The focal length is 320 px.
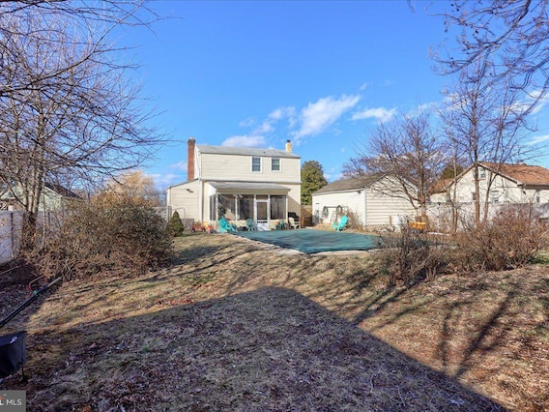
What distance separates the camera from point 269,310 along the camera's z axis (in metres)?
4.74

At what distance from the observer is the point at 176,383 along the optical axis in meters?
2.73

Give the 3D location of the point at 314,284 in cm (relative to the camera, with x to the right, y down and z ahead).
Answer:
(77, 151, 616)

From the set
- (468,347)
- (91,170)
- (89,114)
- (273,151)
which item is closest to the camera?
(468,347)

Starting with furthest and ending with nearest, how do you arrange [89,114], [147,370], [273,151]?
[273,151] → [89,114] → [147,370]

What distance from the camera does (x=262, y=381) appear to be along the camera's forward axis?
2778mm

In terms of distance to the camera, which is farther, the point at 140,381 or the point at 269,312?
the point at 269,312

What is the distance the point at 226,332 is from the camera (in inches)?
155

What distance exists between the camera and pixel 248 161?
21.3 m

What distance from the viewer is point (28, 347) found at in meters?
3.45

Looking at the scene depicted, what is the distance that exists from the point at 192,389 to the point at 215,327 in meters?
1.46

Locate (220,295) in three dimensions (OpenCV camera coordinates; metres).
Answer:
(-0.95, 1.58, 5.65)

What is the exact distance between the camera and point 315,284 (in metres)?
6.16

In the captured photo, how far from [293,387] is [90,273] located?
6.16m

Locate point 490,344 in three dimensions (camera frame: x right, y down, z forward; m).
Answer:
(2.33, 1.50, 3.50)

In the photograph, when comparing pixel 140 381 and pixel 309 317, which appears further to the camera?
pixel 309 317

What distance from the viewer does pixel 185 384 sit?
8.93 feet

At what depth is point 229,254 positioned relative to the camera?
970 cm

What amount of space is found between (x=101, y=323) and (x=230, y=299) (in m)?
1.94

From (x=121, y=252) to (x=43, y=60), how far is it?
158 inches

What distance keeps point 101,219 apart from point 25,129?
9.98ft

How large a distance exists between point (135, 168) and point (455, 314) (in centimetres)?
612
